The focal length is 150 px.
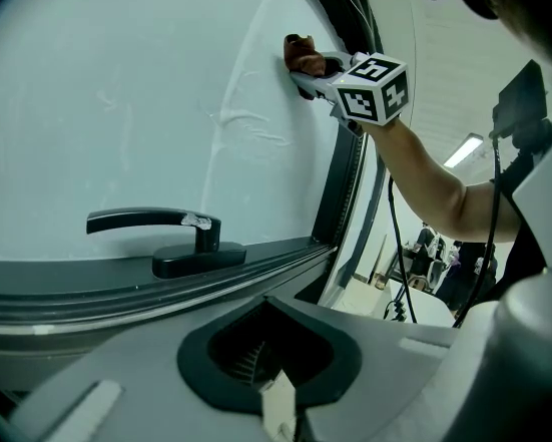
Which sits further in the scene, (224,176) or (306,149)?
(306,149)

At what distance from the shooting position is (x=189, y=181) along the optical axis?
0.540 feet

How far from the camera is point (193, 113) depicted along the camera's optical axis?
0.462ft

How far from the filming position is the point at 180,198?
0.16 meters

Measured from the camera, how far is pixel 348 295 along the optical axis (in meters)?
2.15

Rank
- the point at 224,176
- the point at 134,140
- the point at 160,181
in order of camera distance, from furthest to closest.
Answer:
the point at 224,176
the point at 160,181
the point at 134,140

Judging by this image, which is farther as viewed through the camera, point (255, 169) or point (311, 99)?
point (311, 99)

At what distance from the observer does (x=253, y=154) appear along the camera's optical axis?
0.23 meters

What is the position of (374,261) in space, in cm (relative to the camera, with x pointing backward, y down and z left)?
(-276.0, 80.1, -200.5)

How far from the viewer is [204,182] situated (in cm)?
18.0

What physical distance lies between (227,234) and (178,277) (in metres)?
0.11

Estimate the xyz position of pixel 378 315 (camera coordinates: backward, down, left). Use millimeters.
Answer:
(-1255, 956, -1067)

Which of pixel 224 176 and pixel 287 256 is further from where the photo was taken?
pixel 287 256

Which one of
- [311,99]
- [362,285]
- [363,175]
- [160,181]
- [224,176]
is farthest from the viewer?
[362,285]

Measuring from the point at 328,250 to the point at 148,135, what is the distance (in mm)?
464

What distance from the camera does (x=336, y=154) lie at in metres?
0.46

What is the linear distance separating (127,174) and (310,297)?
0.63 meters

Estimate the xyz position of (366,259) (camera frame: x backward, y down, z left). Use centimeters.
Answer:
(-278.3, 75.5, -182.3)

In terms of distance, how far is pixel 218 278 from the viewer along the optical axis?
0.521 ft

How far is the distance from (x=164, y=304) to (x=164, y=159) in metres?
0.15

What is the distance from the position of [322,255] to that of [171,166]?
373mm

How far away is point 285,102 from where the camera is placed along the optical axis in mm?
245

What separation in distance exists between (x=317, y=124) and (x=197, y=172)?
0.33 metres
